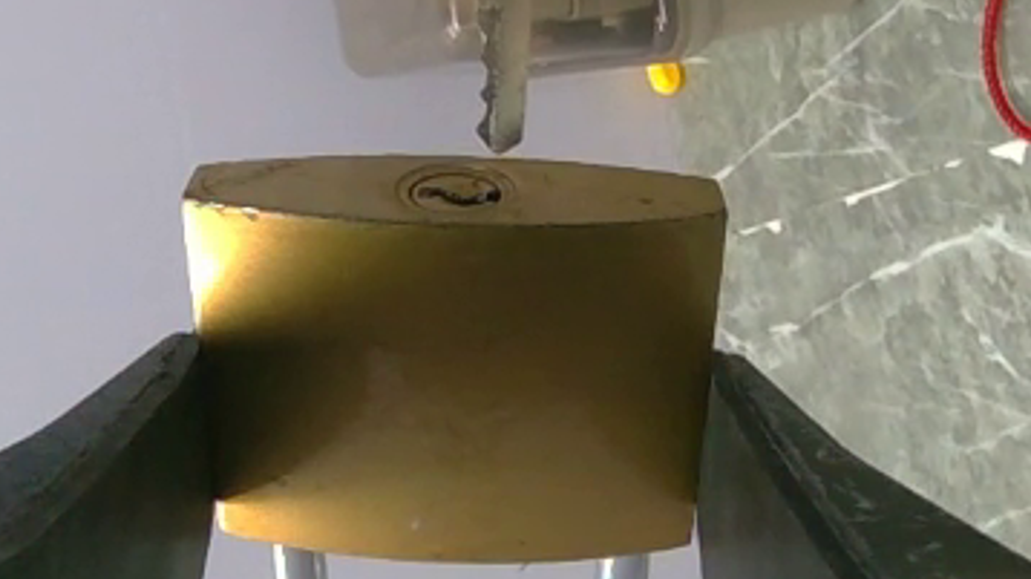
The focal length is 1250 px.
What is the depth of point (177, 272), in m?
0.686
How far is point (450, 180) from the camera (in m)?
0.138
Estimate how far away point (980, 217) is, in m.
0.542
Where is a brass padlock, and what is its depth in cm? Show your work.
Location: (450, 306)
Endpoints: (206, 351), (706, 369)
Size in pixels = √((706 − 206)² + (369 − 351)²) = 500 px
Real size ≈ 5.4 cm
Distance from the camera = focal length × real size / size in pixels = 1250 × 5.4 / 500 = 13.5 cm
